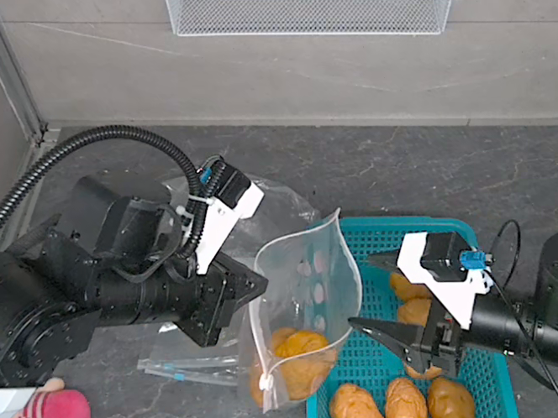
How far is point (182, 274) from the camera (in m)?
0.503
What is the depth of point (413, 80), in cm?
118.2
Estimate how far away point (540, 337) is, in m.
0.494
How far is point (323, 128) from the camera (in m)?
1.232
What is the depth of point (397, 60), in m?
1.159
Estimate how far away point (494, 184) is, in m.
1.148
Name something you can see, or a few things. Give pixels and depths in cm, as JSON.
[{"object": "potato", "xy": [405, 411], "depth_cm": 81.5}, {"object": "potato", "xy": [450, 406], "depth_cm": 82.5}]
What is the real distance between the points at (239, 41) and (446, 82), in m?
0.406
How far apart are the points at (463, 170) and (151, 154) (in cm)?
60.0
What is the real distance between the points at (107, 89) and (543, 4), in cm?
82.7
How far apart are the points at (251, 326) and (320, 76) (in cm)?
67.9
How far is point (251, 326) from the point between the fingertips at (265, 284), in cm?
4.3
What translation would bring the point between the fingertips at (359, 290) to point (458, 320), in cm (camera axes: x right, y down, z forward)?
7.5, 1.1, -7.2
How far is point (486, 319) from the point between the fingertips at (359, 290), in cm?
12.0
